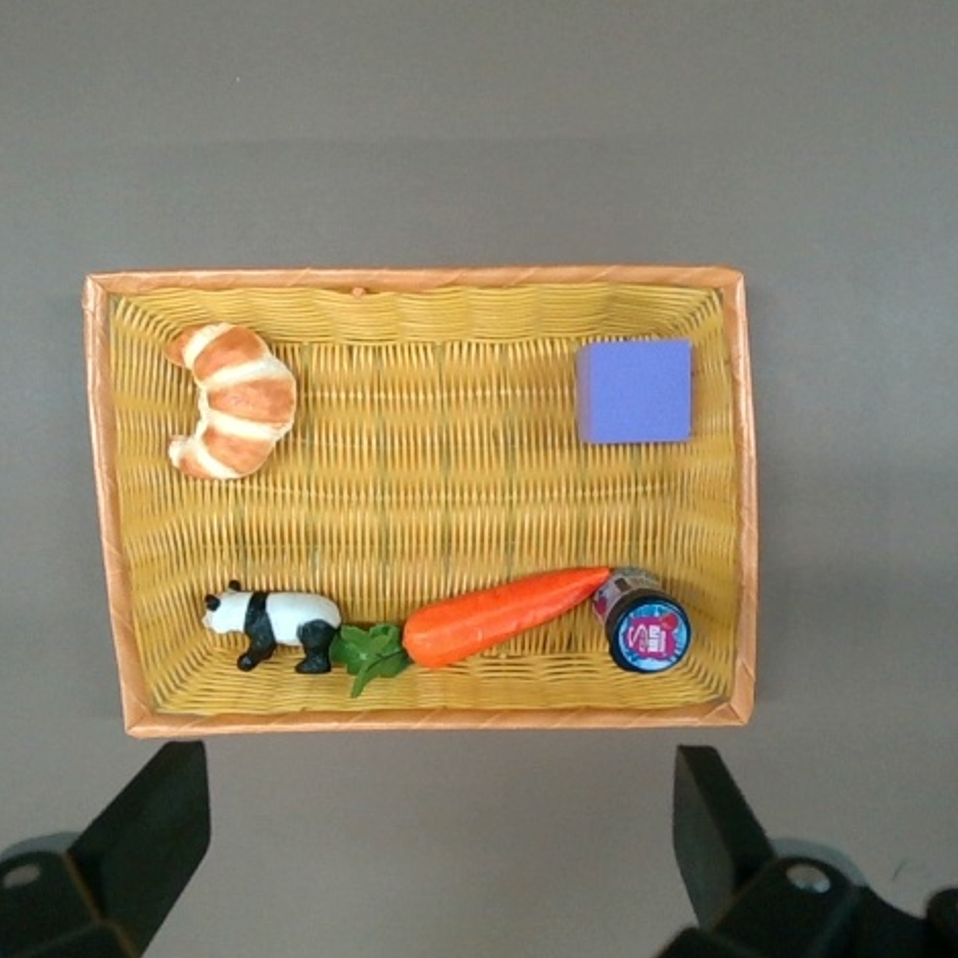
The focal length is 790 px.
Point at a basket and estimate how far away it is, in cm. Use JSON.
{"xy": [432, 474], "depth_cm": 53.9}
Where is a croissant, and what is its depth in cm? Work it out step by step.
Position in the image: (246, 382)
Endpoints: (229, 325), (233, 478)
Size in pixels = √((233 − 229)² + (478 − 325)²) = 153 px
Physical size ≈ 9.6 cm
Distance = focal length × physical size / size in pixels = 790 × 9.6 / 153 = 49.6 cm
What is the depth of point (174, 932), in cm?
56.6
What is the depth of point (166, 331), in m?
0.51
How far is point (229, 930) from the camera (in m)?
0.57
